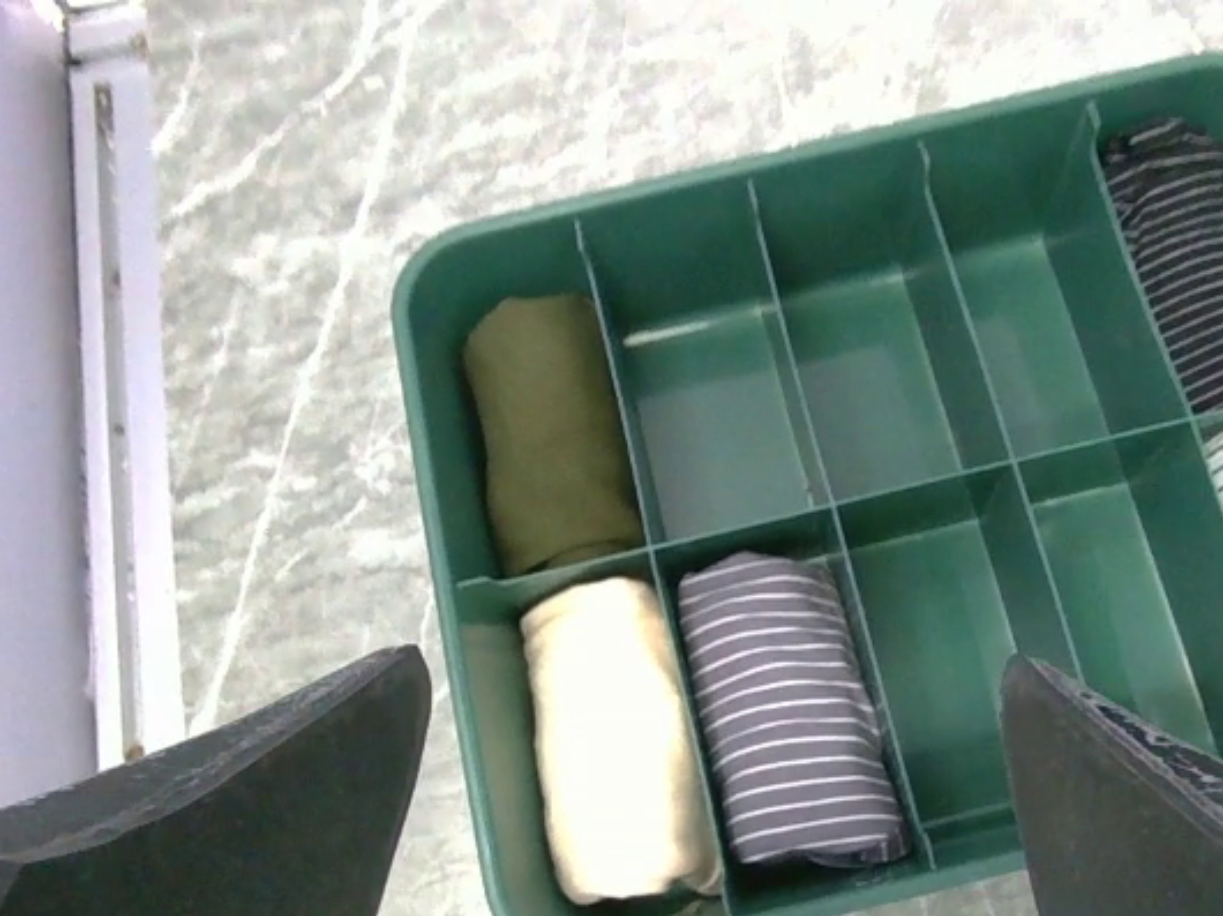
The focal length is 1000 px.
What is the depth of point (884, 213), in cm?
36.8
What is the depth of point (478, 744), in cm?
29.1
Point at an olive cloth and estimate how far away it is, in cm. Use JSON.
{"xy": [561, 497], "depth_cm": 33.6}
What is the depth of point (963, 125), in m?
0.333
